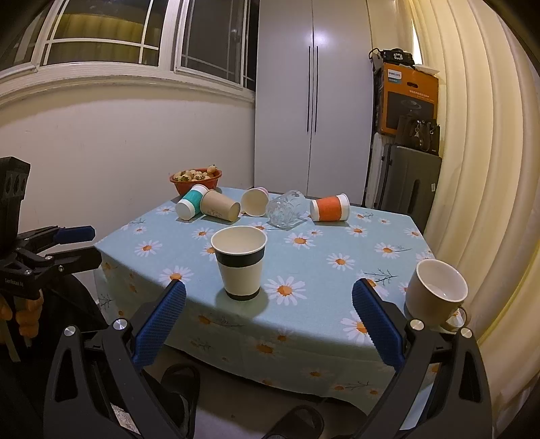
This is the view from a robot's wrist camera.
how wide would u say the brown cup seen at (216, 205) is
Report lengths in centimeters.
about 5.7 cm
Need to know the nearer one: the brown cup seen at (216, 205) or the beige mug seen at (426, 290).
the beige mug
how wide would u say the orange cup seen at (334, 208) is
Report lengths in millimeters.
about 62 mm
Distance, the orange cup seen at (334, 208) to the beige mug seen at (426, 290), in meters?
about 0.323 m
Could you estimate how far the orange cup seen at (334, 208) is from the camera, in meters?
about 0.496 m
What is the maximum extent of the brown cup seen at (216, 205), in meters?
about 0.103 m
